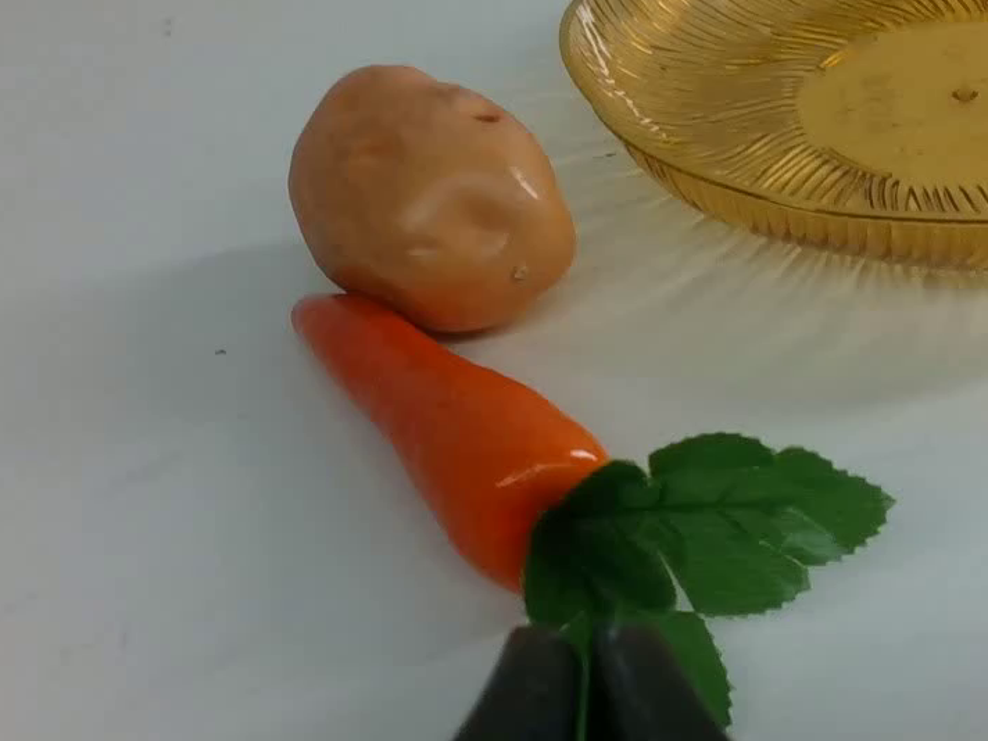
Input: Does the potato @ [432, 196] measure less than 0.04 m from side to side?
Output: no
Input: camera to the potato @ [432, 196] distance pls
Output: 12.8 in
